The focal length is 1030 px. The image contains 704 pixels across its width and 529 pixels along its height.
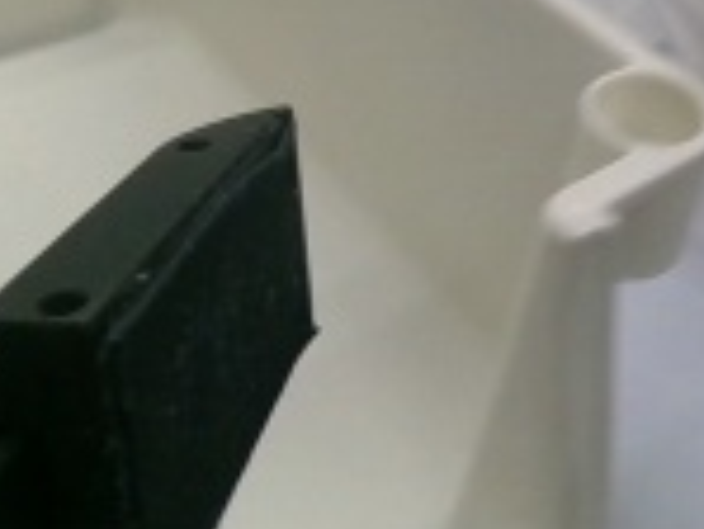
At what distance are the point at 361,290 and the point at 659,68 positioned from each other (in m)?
0.092

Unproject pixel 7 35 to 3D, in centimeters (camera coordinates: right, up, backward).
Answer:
(-8.1, 5.6, -26.8)

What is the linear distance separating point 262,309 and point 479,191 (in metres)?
0.093

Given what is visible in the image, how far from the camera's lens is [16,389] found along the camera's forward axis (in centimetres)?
7.3

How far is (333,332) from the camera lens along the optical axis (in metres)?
0.207

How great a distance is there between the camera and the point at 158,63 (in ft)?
0.867

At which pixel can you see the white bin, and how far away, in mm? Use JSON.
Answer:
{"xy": [635, 139], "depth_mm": 134}

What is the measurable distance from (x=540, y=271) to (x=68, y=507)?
0.207ft

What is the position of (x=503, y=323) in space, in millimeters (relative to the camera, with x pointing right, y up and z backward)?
(29, -11, -194)

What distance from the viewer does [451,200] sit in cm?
19.2

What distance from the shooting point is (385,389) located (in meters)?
0.198

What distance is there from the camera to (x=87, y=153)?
9.60 inches

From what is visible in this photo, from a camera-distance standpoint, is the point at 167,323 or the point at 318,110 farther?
the point at 318,110

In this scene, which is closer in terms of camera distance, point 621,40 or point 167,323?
point 167,323

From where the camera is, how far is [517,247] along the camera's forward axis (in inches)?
7.02

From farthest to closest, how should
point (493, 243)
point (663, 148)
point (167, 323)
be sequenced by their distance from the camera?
point (493, 243) > point (663, 148) > point (167, 323)

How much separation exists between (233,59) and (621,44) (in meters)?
0.133

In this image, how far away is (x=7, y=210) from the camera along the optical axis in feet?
0.764
